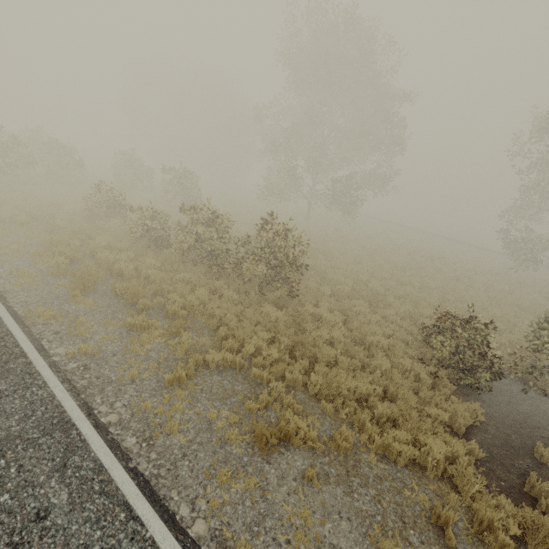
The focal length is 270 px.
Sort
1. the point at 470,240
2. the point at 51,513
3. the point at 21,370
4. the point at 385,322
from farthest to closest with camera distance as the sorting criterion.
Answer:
the point at 470,240
the point at 385,322
the point at 21,370
the point at 51,513

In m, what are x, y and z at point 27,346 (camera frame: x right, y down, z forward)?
(-5.21, 1.51, 5.78)

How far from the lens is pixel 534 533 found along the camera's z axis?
14.1 ft

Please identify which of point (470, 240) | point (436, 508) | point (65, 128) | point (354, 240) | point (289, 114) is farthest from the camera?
point (65, 128)

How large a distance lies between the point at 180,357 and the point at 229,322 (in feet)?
6.77

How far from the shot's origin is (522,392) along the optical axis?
859 cm

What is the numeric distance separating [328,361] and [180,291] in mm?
5186

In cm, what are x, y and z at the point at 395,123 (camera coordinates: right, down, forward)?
(1025, -1271, 2317)

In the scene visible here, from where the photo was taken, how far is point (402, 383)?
7031mm

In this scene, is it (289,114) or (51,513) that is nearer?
(51,513)

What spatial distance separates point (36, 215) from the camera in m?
13.4

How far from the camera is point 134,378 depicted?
5762 mm

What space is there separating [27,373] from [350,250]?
17.6 meters

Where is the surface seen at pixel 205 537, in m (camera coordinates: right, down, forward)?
(-0.90, 3.44, 3.59)

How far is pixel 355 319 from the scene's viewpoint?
10.1 meters

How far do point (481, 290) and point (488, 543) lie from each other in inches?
655

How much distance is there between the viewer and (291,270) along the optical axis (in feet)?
34.7

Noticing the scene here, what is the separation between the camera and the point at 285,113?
28.5m

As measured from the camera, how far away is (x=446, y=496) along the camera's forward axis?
4.82m

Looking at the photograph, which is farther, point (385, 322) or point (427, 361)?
point (385, 322)

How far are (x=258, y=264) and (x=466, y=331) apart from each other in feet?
21.6

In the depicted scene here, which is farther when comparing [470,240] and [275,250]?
[470,240]
